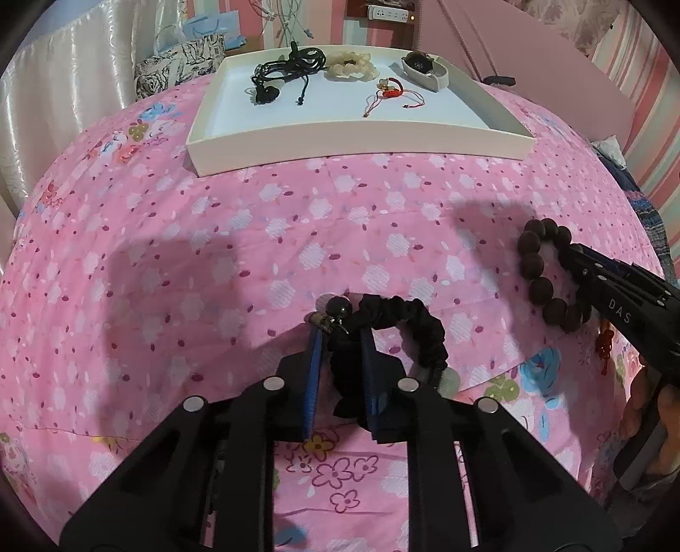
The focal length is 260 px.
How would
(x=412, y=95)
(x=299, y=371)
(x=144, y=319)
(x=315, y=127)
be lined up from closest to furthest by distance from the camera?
(x=299, y=371)
(x=144, y=319)
(x=315, y=127)
(x=412, y=95)

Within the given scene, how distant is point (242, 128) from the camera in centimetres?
20.3

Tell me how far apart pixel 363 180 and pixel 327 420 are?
0.500 feet

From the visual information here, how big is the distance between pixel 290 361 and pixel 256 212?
4.08 inches

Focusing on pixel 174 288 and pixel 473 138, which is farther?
pixel 473 138

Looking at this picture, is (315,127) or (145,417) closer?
(145,417)

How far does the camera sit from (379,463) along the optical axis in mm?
97

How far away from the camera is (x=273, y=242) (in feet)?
0.492

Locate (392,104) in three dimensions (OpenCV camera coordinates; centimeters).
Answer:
(5.7, -17.8, 23.8)

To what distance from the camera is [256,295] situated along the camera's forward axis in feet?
0.440

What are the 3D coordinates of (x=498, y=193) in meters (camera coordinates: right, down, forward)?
(0.135, -0.066, 0.188)

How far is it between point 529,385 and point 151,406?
212mm

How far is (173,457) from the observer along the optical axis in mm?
42

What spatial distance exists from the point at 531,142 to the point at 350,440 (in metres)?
0.304

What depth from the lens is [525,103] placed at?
315mm

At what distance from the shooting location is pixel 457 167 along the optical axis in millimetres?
197

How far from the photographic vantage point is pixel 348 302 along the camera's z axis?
131 millimetres
